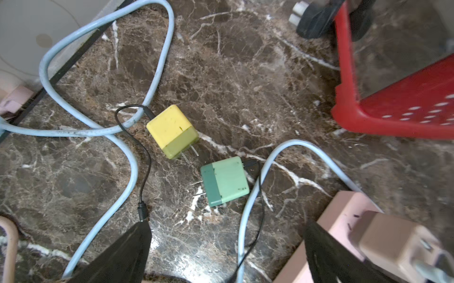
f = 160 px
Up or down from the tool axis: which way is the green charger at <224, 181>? Down
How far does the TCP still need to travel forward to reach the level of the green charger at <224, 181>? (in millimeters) 71 mm
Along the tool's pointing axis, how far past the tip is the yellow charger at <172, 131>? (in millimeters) 99 mm
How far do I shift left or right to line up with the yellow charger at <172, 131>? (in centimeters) Left 5.8 cm
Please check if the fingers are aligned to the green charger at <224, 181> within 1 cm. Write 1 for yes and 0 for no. 0
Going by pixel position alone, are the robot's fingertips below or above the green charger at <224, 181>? Below
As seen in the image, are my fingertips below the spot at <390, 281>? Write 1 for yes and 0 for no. 0
